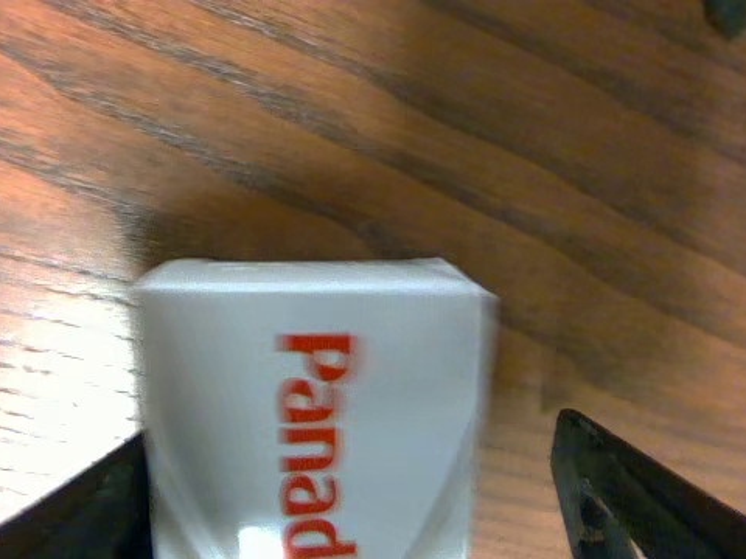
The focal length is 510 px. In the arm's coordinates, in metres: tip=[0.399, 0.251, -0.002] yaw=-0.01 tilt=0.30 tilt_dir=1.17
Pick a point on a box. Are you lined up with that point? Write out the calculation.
Box: pixel (317, 359)
Where the gripper would land: (351, 462)
Error right in the image ~ -0.006 m
Error up in the image ~ 0.025 m
Image right, in the arm's axes = (cos(yaw), sin(yaw)) = (cos(-0.01), sin(-0.01)) = (1.000, -0.010)
Image up, in the arm's axes = (-sin(yaw), cos(yaw)) = (0.010, 1.000)
Move = error right * image right + error up * image up = -0.006 * (1.000, -0.010) + 0.025 * (0.010, 1.000) = (-0.006, 0.025) m
Goal = tip + move = (0.399, 0.251) + (-0.006, 0.025) = (0.393, 0.276) m
Length of the move = sqrt((-0.006)**2 + 0.025**2) = 0.026 m
Lined up (within 0.02 m)? 0.026 >= 0.02, so no
